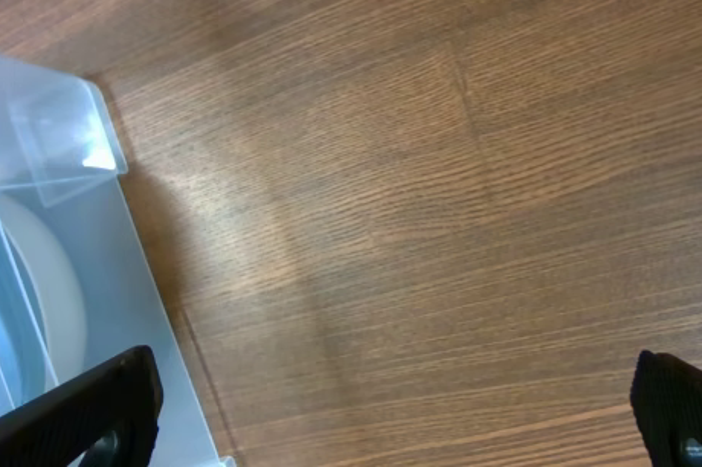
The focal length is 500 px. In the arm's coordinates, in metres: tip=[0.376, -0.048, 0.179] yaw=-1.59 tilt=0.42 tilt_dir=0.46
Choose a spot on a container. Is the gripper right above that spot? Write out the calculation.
Container: at (41, 296)
Going straight down, the gripper lands at: (477, 233)
Error right in the image: about -0.205 m
Error up in the image: about -0.028 m
Image right, in the arm's axes = (cos(yaw), sin(yaw)) = (cos(-1.59), sin(-1.59)) = (-0.019, -1.000)
Image up, in the arm's axes = (-sin(yaw), cos(yaw)) = (1.000, -0.019)
Move = error right * image right + error up * image up = -0.205 * (-0.019, -1.000) + (-0.028) * (1.000, -0.019) = (-0.024, 0.206) m
New position = tip + move = (0.376, -0.048) + (-0.024, 0.206) = (0.352, 0.158) m
Length of the move = sqrt((-0.024)^2 + 0.206^2) = 0.207 m
Lined up (within 0.02 m)? 0.207 >= 0.02, so no
